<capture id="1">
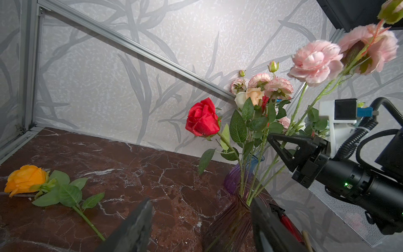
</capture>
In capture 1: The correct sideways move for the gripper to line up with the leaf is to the left.
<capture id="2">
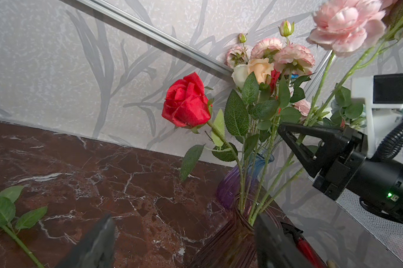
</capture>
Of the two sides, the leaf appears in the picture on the left.
